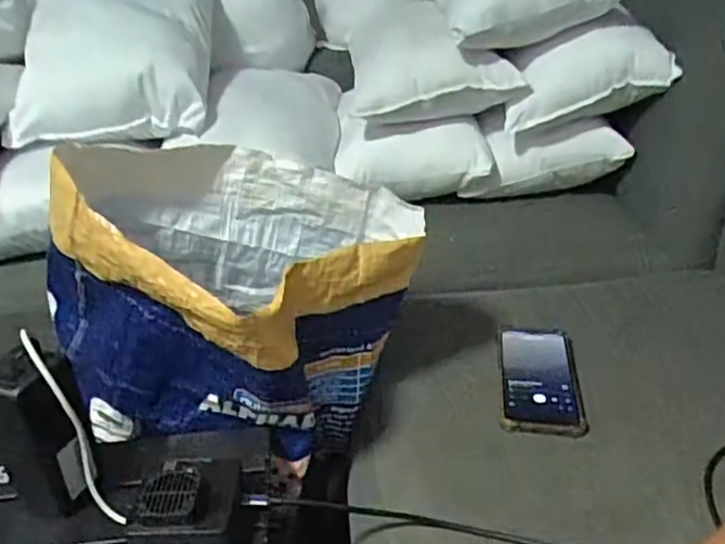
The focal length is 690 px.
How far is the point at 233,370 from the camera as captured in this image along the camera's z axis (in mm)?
572

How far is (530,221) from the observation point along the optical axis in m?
1.172

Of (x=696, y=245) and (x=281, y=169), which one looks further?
(x=696, y=245)

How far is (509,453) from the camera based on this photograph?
66.5 cm

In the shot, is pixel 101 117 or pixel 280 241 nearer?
pixel 280 241

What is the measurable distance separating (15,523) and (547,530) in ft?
1.416

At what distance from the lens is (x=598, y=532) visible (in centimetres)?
56.0

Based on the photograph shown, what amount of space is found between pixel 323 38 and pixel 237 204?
79.3cm

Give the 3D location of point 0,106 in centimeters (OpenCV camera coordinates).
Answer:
(-54.8, -25.0, 104.1)

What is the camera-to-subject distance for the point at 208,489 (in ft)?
1.777

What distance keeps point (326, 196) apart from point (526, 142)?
496 mm

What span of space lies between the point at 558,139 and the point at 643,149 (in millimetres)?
127

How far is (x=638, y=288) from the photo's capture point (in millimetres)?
956

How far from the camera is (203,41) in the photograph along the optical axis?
1.116 metres

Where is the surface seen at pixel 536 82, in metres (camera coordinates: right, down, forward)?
(0.266, -0.289, 1.051)

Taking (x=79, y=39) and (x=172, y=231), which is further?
(x=79, y=39)

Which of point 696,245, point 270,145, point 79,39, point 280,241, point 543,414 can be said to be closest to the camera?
point 543,414

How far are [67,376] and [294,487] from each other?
0.241 m

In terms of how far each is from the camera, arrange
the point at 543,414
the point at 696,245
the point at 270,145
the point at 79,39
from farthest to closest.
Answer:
the point at 270,145, the point at 79,39, the point at 696,245, the point at 543,414

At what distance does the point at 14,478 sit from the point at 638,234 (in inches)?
33.12

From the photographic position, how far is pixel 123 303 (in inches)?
23.41

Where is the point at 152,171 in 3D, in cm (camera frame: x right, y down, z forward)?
(-20.8, -9.9, 67.9)

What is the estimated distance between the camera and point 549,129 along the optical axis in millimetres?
1085
